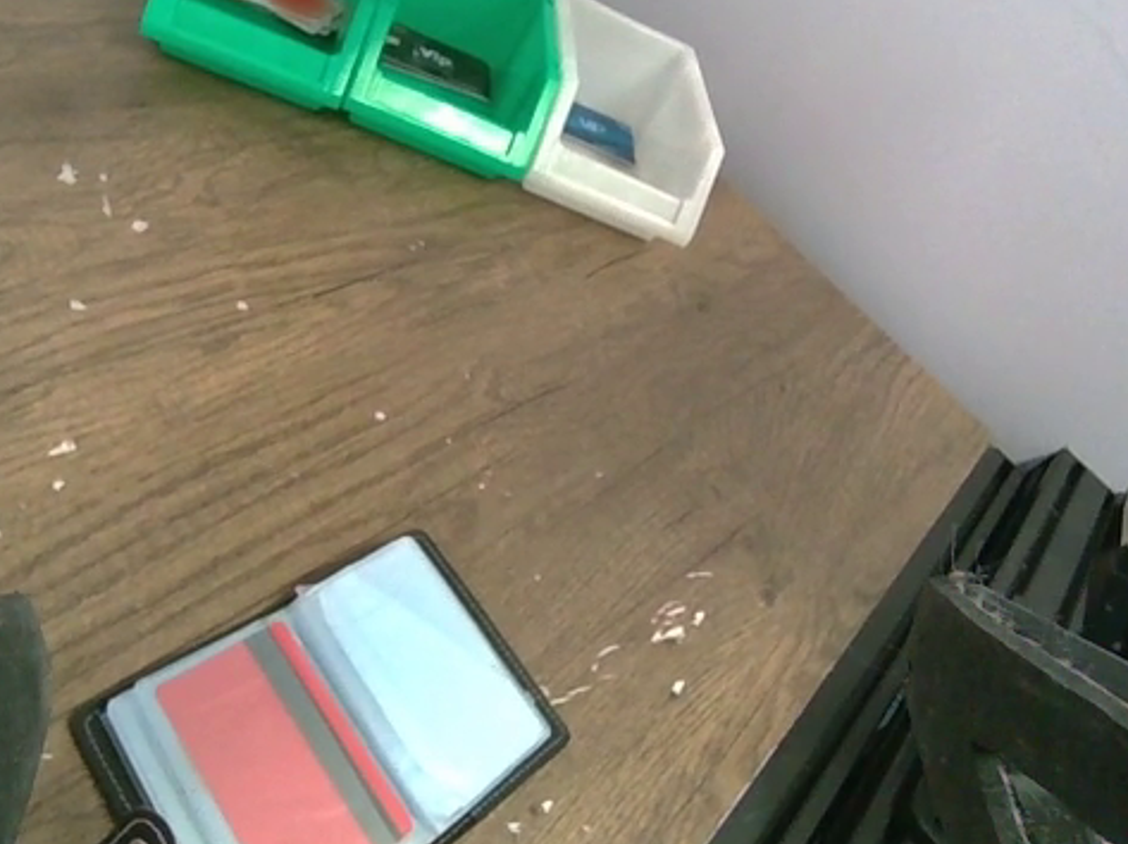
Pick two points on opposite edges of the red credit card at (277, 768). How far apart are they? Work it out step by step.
Actual size ≈ 5.1 cm
Opposite edges: (217, 804), (350, 725)
Apparent size = √((350 − 217)² + (804 − 725)²) = 155 px
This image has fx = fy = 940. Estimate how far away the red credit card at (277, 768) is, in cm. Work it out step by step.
Depth = focal length × actual size ÷ apparent size = 940 × 5.1 ÷ 155 = 30.9 cm
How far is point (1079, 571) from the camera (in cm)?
60.4
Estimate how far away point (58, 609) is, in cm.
32.1
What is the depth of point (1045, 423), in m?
0.70
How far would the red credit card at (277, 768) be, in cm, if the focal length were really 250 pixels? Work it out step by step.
Depth = focal length × actual size ÷ apparent size = 250 × 5.1 ÷ 155 = 8.2 cm
